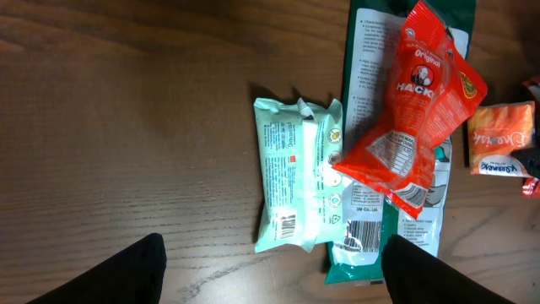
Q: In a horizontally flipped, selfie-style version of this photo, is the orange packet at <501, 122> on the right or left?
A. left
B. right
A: A
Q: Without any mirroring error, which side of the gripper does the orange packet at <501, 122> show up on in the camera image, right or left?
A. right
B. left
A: A
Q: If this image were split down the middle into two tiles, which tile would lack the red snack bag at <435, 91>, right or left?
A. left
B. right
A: A
